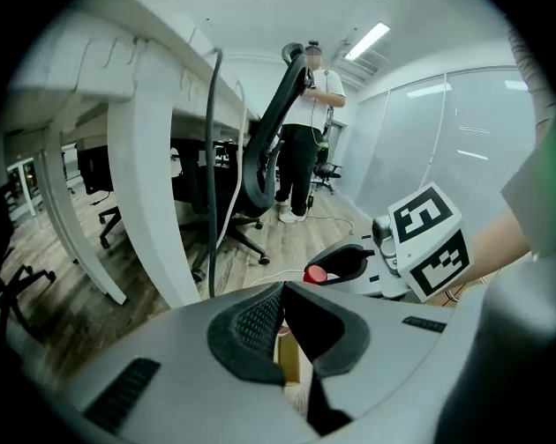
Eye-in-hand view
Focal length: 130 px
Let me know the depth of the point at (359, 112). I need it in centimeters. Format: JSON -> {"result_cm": 233}
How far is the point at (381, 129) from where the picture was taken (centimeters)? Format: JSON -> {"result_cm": 171}
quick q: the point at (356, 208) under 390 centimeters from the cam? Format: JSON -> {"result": true}
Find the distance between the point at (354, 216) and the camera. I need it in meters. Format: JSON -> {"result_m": 1.94}
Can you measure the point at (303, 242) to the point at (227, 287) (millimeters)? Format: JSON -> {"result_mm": 694}
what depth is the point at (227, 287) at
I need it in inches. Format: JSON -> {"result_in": 25}
